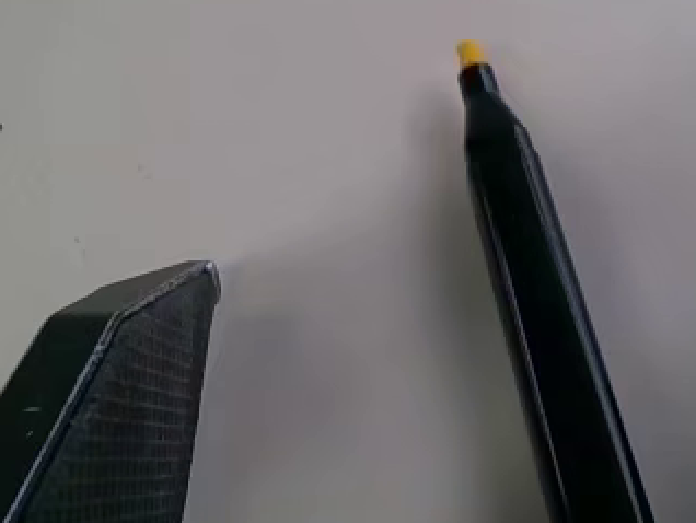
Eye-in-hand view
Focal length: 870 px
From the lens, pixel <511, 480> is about 0.09 meters away.
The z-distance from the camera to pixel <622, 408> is 0.09 meters.
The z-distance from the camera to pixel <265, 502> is 0.09 meters.
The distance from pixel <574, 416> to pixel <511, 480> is 0.01 meters.
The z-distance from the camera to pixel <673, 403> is 0.09 meters.
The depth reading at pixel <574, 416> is 0.09 meters.
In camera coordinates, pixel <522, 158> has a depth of 0.10 meters.
